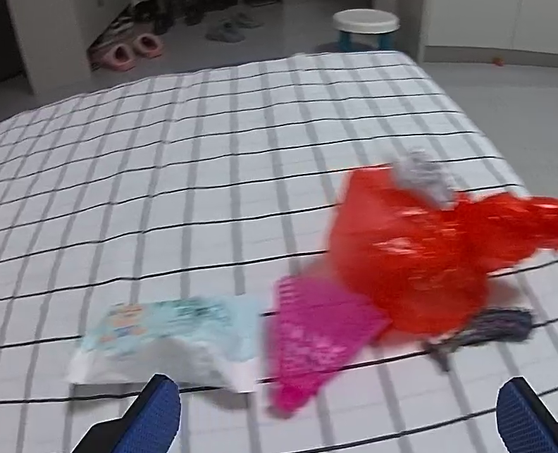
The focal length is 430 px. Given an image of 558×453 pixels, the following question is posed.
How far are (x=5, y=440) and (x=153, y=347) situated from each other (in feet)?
0.440

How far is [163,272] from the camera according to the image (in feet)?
1.005

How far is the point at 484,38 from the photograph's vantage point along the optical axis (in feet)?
5.117

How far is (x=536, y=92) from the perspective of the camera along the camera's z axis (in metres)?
1.460

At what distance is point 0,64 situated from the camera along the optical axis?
7.287 feet

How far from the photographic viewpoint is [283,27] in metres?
2.152

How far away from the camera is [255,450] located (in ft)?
0.675

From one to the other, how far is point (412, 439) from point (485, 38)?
5.982ft

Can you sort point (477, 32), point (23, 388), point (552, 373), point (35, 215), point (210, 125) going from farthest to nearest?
point (477, 32) > point (210, 125) > point (35, 215) > point (23, 388) > point (552, 373)

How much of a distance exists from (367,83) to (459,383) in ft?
1.309

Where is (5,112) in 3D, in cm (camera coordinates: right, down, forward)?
(-143.3, -61.1, 186.9)

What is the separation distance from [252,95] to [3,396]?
41.1 centimetres

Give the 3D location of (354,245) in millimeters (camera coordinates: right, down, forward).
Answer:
(39, 10, 221)

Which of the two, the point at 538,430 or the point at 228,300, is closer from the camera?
the point at 538,430

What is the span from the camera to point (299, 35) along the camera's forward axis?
201.7 centimetres

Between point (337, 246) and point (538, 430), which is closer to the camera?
point (538, 430)

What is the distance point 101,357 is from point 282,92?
0.382 metres

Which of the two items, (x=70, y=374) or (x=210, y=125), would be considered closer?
(x=70, y=374)

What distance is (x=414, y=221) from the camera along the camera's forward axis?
0.213m

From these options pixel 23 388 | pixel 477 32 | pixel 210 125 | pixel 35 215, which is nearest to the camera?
pixel 23 388

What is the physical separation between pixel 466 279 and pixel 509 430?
0.486ft

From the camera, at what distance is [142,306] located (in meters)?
0.245

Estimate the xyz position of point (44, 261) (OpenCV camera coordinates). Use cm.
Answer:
(-20.1, 2.5, 32.9)
